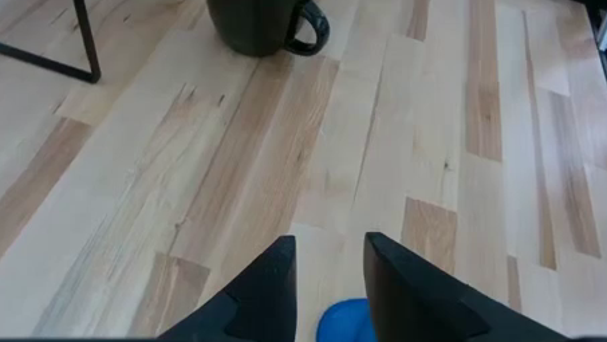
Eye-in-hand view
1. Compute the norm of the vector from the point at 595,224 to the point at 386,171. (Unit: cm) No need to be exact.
20
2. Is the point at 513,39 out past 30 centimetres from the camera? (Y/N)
Y
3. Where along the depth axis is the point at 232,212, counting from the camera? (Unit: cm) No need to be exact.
33
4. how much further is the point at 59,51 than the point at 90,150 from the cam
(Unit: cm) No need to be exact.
5
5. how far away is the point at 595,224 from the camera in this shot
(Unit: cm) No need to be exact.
40
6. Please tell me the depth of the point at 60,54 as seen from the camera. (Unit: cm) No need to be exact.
39
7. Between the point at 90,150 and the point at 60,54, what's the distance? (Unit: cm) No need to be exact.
12
